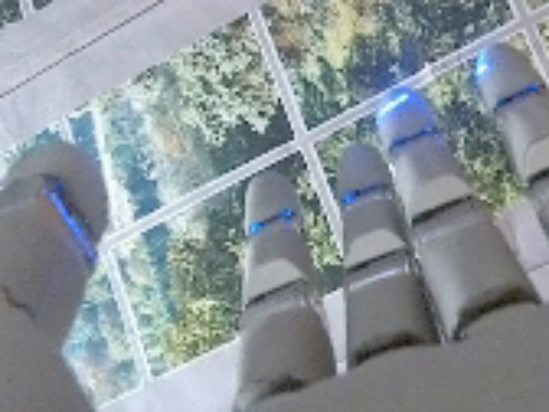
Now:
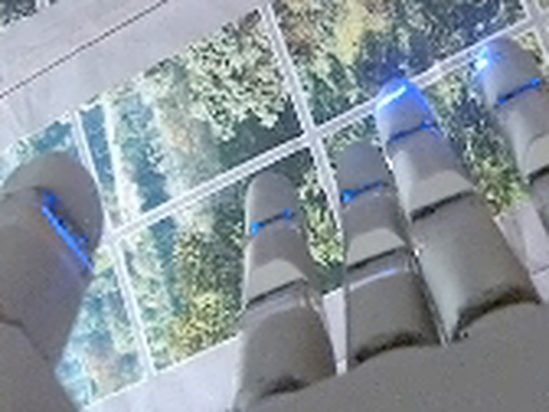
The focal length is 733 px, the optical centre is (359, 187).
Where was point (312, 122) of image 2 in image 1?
[303, 126]
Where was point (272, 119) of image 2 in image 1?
[263, 124]
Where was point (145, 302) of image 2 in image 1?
[140, 309]
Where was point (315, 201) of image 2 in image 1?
[308, 204]
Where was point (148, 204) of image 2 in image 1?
[141, 211]
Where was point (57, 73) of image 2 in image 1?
[44, 80]
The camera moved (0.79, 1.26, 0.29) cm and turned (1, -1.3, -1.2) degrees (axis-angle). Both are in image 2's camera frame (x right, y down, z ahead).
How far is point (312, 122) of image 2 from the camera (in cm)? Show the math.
Match in image 1: (303, 126)
Lens distortion: small, but non-square pixels can throw off triangulation
Depth by eye ≈ 59.5 cm
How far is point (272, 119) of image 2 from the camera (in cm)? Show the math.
Match in image 1: (263, 124)
Lens distortion: small, but non-square pixels can throw off triangulation
Depth by eye ≈ 60.3 cm
